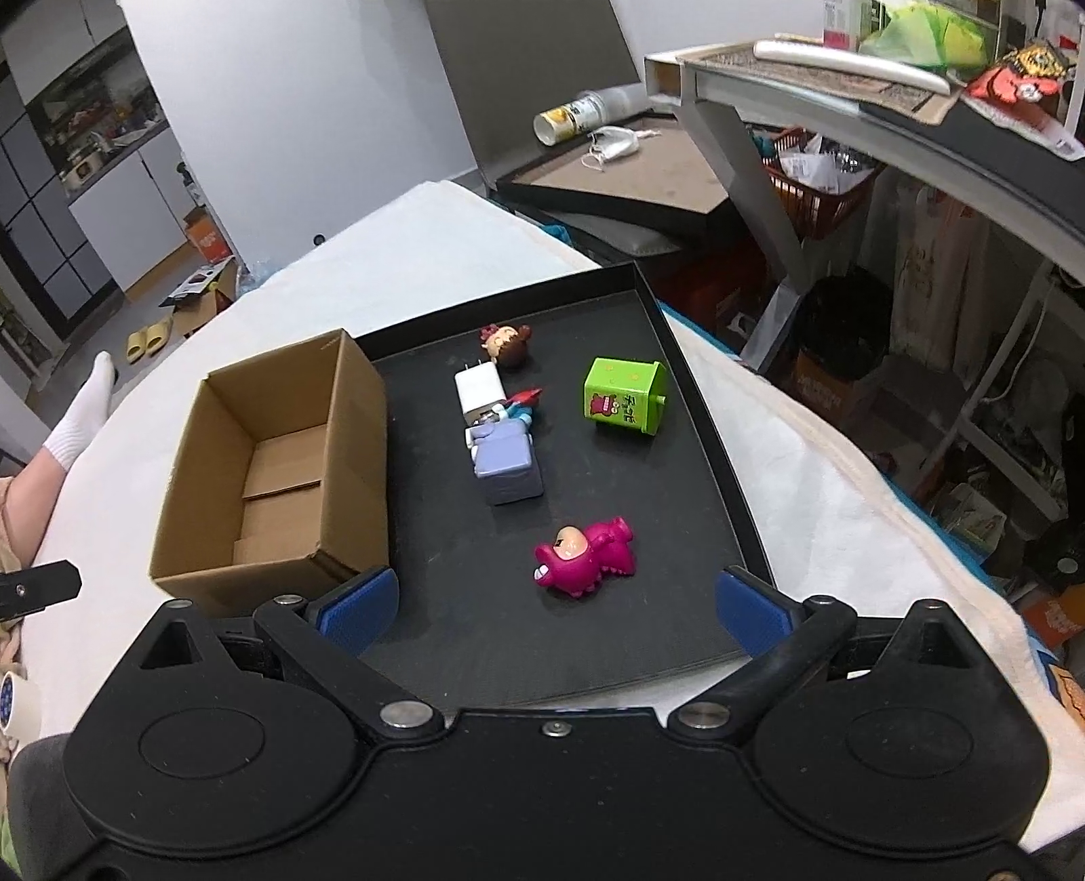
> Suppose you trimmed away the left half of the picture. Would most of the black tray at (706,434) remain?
Yes.
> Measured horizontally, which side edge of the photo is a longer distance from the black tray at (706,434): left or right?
Left.
